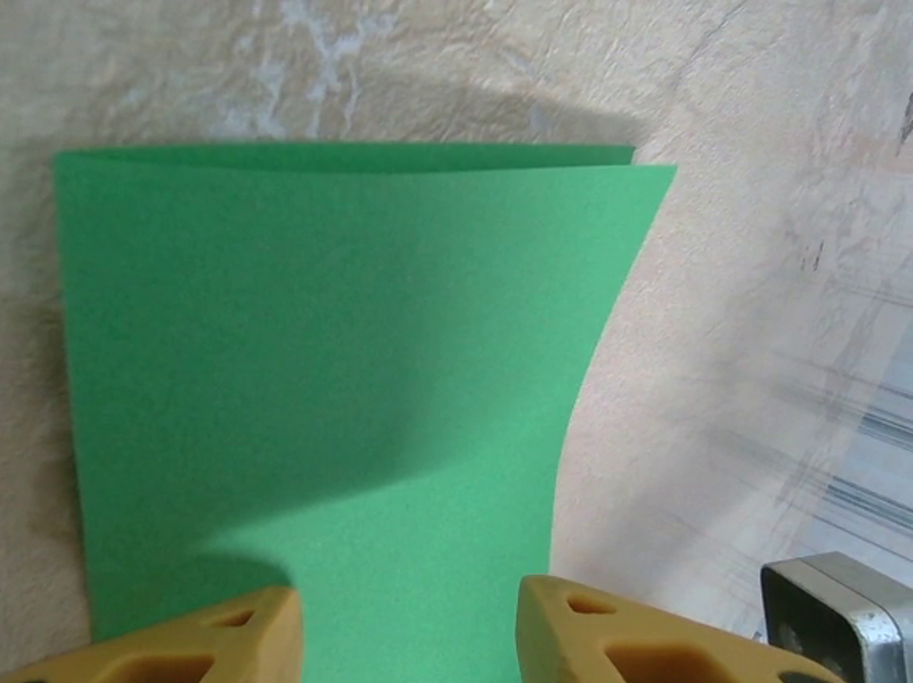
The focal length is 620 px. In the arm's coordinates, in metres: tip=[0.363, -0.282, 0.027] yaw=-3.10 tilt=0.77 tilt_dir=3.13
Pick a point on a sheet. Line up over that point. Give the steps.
Sheet: at (325, 351)
Where the gripper would land: (356, 567)
Offset right in the image ≈ -0.003 m
Offset up in the image ≈ 0.041 m
Image right, in the arm's axes = (cos(yaw), sin(yaw)) = (cos(-3.10), sin(-3.10)) = (-0.999, -0.042)
Image up, in the arm's axes = (-sin(yaw), cos(yaw)) = (0.042, -0.999)
Move = offset right × image right + offset up × image up = -0.003 × (-0.999, -0.042) + 0.041 × (0.042, -0.999) = (0.005, -0.041) m
New position = tip + move = (0.363, -0.282) + (0.005, -0.041) = (0.368, -0.323) m
Length of the move = √(0.005² + (-0.041)²) = 0.041 m
Lined up to begin with (within 0.02 m)? 0.041 ≥ 0.02, so no
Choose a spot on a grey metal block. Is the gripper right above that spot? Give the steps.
Grey metal block: at (850, 631)
Where the gripper would land: (356, 567)
Offset right in the image ≈ 0.105 m
Offset up in the image ≈ -0.050 m
Image right, in the arm's axes = (cos(yaw), sin(yaw)) = (cos(-3.10), sin(-3.10)) = (-0.999, -0.042)
Image up, in the arm's axes = (-sin(yaw), cos(yaw)) = (0.042, -0.999)
Move = offset right × image right + offset up × image up = 0.105 × (-0.999, -0.042) + (-0.050) × (0.042, -0.999) = (-0.107, 0.046) m
New position = tip + move = (0.363, -0.282) + (-0.107, 0.046) = (0.256, -0.236) m
Length of the move = √((-0.107)² + 0.046²) = 0.116 m
Lined up (within 0.02 m)? 0.116 ≥ 0.02, so no
